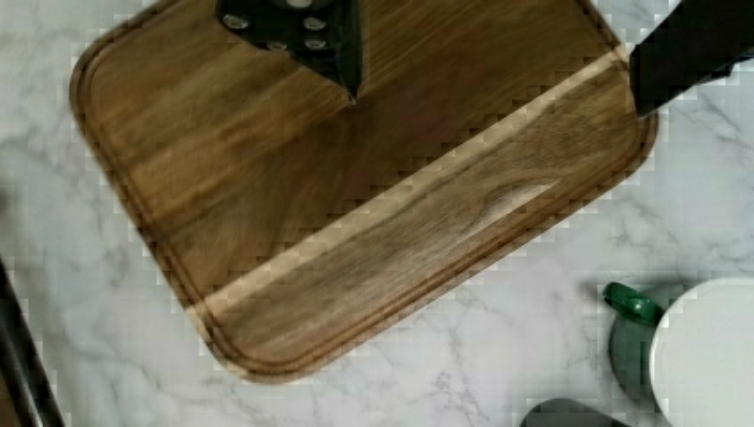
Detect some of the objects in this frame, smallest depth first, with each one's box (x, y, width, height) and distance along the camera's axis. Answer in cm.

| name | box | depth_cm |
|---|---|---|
| white round lid | [649, 278, 105, 149] | 34.3 |
| green mug | [603, 283, 87, 121] | 36.6 |
| wooden cutting board | [71, 0, 585, 383] | 41.9 |

